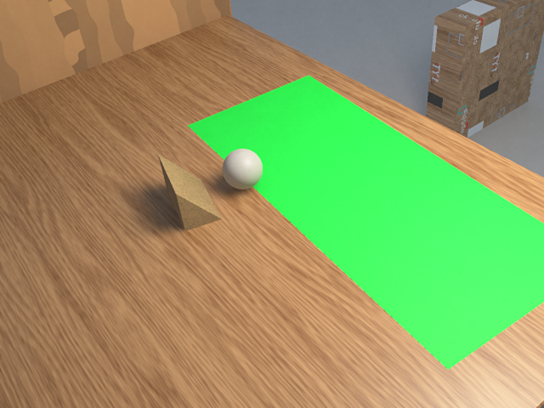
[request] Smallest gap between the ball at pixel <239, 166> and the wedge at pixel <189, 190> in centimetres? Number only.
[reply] 3
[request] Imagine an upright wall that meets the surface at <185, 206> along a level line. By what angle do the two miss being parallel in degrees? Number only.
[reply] 0
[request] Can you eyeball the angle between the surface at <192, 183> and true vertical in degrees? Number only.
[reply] 38
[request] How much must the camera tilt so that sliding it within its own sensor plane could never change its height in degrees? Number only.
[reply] 49
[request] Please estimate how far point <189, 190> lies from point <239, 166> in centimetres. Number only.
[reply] 8
